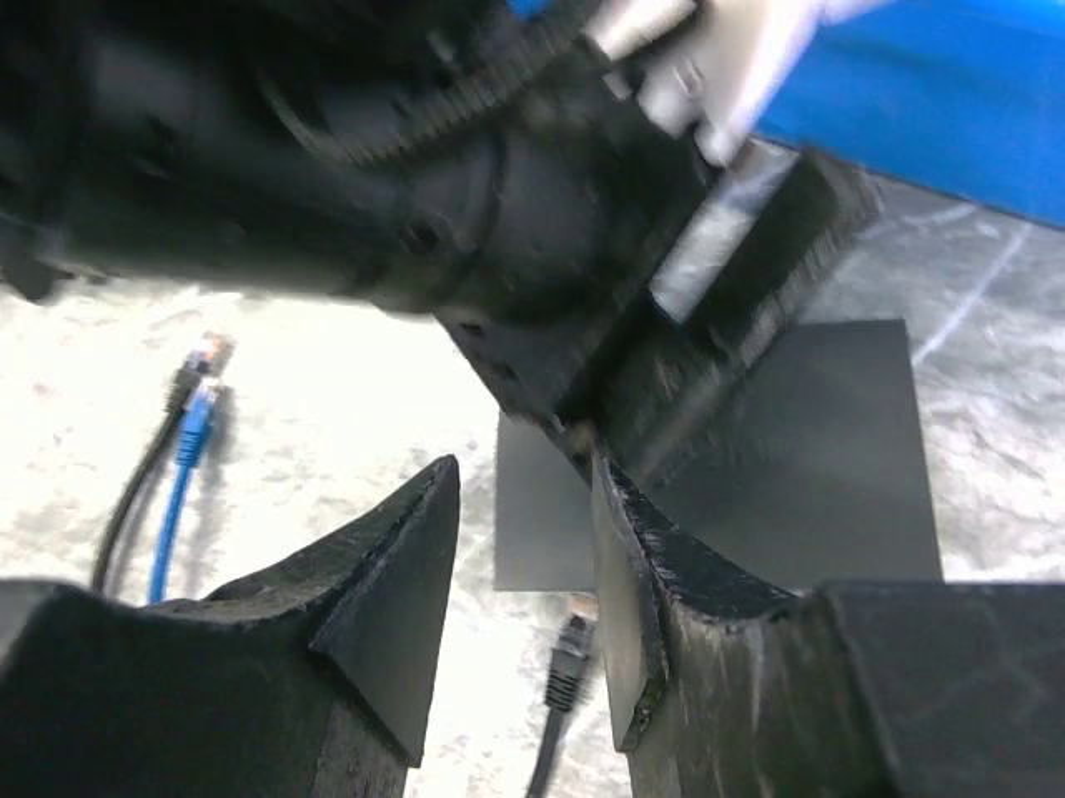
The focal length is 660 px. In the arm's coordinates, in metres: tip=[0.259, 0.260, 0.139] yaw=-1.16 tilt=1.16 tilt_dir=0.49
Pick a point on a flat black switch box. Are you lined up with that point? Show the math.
Flat black switch box: at (832, 449)
Going straight down, the gripper lands at: (597, 524)
Gap right in the picture ~ 0.090 m
Gap up in the picture ~ 0.024 m
Picture right, in the arm's axes = (cos(yaw), sin(yaw)) = (cos(-1.16), sin(-1.16)) = (0.399, -0.917)
Picture up, in the arm's axes = (-sin(yaw), cos(yaw)) = (0.917, 0.399)
Move = gap right * picture right + gap up * picture up = 0.090 * (0.399, -0.917) + 0.024 * (0.917, 0.399) = (0.058, -0.073) m
Goal = tip + move = (0.259, 0.260) + (0.058, -0.073) = (0.317, 0.187) m
Length of the move = sqrt(0.058**2 + (-0.073)**2) = 0.093 m
Lined up (within 0.02 m)? 0.093 >= 0.02, so no
